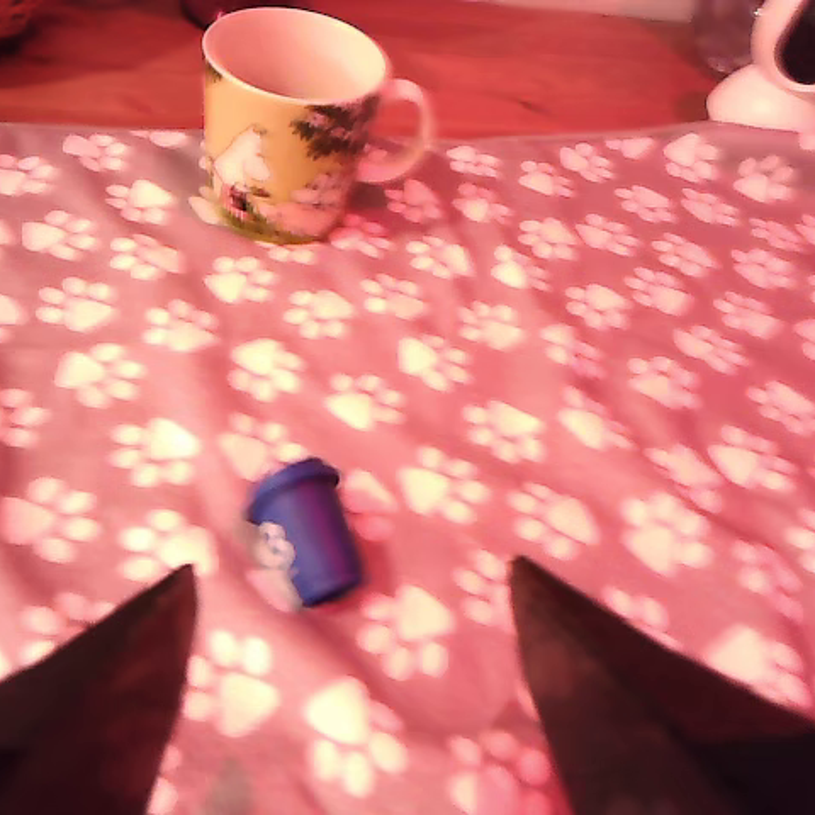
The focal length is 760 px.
how far between the blue coffee capsule at pixel (x=306, y=530) and the paw-print cloth at pixel (x=618, y=425)

16.0 cm

At what distance from the camera does the paw-print cloth appear?

33.2 cm

How wide does the hand have to open to take the blue coffee capsule?

2.9 cm

